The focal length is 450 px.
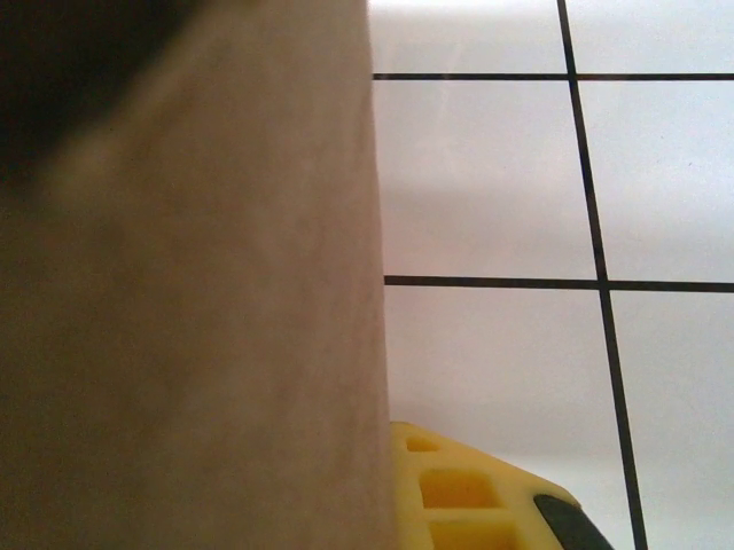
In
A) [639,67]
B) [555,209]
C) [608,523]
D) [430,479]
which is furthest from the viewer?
[639,67]

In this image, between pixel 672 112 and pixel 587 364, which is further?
pixel 672 112

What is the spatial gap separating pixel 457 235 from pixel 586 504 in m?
0.103

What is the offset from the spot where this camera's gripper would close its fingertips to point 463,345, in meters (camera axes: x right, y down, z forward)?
(0.033, -0.010, 0.072)

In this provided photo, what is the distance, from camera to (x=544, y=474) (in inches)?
5.89

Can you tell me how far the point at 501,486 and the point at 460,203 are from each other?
0.447 feet

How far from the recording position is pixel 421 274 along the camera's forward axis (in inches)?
6.91

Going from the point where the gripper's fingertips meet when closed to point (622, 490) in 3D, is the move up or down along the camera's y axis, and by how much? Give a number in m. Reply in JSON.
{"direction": "down", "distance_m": 0.035}

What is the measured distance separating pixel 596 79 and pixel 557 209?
7.1cm

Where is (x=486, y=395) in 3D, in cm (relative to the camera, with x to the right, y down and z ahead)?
(4.2, 4.1, 15.9)

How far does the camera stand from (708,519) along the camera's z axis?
0.143 m

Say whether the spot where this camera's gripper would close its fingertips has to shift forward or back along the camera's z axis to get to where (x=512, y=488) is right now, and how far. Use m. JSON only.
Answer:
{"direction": "back", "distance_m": 0.029}

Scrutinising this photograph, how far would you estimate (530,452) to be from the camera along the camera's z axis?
15.2 centimetres

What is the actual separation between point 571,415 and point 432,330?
2.19 inches

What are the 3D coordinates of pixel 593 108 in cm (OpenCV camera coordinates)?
(10.0, -7.6, 19.8)

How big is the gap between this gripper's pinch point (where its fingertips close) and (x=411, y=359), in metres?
0.073

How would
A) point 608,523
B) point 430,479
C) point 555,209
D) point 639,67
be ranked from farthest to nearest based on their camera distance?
point 639,67 > point 555,209 > point 608,523 > point 430,479

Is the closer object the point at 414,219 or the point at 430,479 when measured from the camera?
the point at 430,479

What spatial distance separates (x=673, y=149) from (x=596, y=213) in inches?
1.87

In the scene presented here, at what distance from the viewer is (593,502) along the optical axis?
0.479ft

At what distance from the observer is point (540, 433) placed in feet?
0.505

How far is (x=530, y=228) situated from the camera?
180 mm

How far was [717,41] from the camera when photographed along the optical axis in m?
0.207

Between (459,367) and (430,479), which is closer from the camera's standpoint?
(430,479)

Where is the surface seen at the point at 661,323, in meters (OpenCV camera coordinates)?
(0.108, 0.016, 0.165)

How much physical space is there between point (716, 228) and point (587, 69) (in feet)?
0.293

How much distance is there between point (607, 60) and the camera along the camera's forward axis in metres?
0.207
